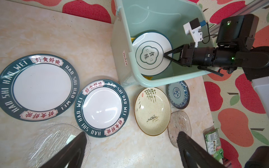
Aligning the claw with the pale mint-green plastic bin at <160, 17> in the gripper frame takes 10.9 centimeters to the right and 13.3 centimeters up.
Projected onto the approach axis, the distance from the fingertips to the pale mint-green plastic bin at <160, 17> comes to 35.3 centimeters.
